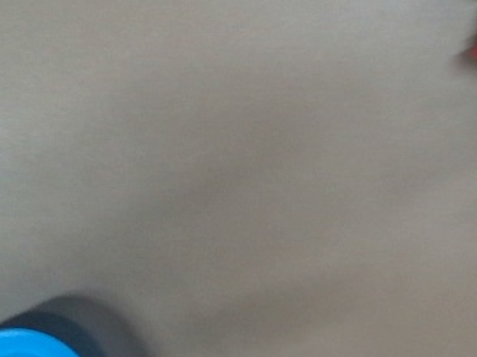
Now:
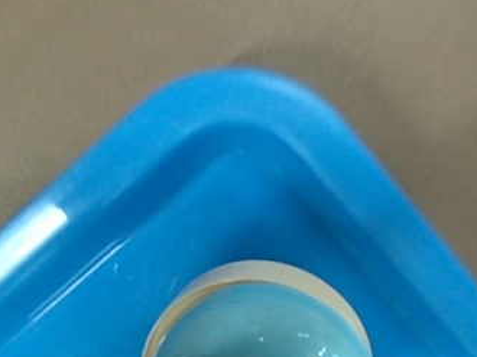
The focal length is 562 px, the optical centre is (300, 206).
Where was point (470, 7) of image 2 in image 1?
[179, 300]
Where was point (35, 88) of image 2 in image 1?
out of view
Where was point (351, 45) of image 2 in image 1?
[113, 304]
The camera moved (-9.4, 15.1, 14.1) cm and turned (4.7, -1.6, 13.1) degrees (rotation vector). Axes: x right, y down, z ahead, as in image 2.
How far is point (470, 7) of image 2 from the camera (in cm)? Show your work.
Match in image 1: (179, 300)
Lens distortion: small
With the camera's turn undone = (179, 300) rotated by (-4.7, 1.6, -13.1) degrees = (223, 371)
Shift in y = 371 − 7 = 364 px
Pixels from centre = 371 − 206 = 165 px
Depth = (focal length × move down − pixels from centre × move ahead) / shift = (562 × 15.1 − 165 × 14.1) / 364 = (8486.2 − 2326.5) / 364 = 6159.7 / 364 = 16.9 cm
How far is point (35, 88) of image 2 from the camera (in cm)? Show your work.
Match in image 1: out of view, so can't triangulate
Estimated depth ≈ 16.9 cm
